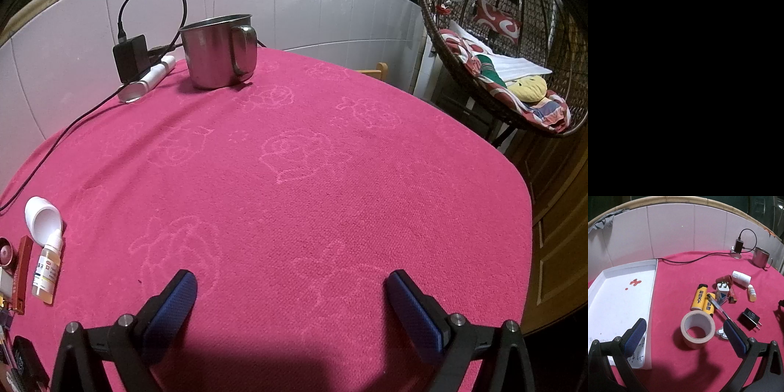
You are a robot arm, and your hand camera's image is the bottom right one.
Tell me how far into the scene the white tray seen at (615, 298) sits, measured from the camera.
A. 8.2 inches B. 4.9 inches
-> A
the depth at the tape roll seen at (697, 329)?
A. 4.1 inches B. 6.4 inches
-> B
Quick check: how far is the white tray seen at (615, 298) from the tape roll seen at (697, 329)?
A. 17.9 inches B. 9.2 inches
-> B
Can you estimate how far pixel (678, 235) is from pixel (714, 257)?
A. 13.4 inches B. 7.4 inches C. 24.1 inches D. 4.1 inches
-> B
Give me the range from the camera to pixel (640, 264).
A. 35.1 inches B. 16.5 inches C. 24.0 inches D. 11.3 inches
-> D
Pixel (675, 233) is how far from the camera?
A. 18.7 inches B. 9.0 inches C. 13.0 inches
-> C
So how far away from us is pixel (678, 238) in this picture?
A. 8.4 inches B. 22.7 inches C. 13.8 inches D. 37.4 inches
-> C
